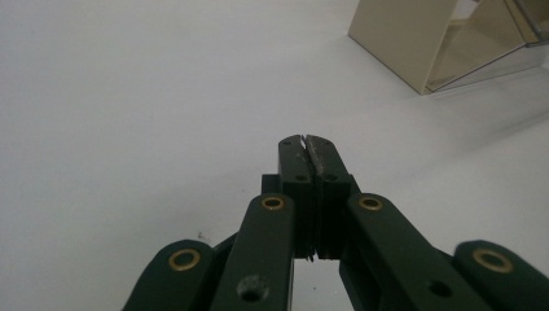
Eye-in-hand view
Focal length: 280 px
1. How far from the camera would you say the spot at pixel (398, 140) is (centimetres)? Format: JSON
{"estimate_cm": 23.4}
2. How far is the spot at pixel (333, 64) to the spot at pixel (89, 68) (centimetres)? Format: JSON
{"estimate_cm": 22.8}
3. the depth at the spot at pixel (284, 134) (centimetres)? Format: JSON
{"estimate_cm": 21.6}
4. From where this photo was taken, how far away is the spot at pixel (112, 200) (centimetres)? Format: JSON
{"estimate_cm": 15.7}
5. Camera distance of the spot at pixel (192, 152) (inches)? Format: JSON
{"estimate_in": 7.5}
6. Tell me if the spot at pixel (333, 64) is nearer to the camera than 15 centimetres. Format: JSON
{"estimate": false}
